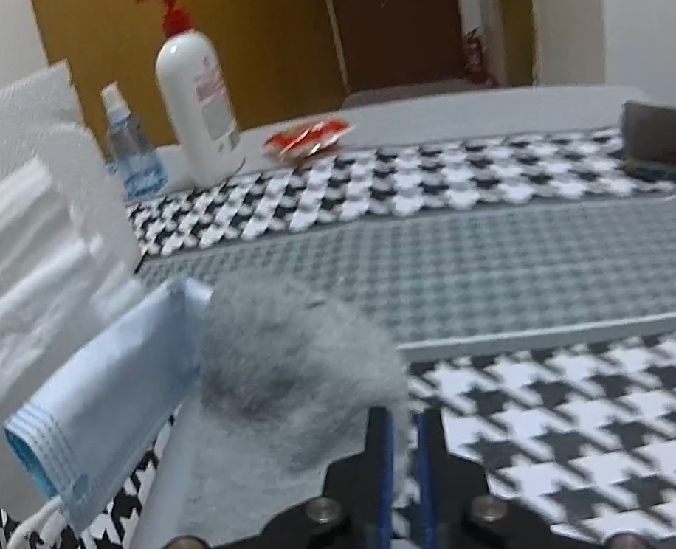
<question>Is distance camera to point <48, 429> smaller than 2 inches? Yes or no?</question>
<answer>No</answer>
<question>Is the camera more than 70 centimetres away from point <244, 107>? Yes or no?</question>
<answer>Yes</answer>
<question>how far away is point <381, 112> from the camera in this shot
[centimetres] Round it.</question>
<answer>Its depth is about 48 centimetres.</answer>
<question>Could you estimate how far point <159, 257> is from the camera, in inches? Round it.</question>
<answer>Roughly 13 inches from the viewpoint.</answer>
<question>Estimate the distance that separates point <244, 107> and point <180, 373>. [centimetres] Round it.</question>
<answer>Looks like 182 centimetres.</answer>
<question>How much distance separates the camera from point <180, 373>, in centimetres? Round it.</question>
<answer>15 centimetres, roughly.</answer>
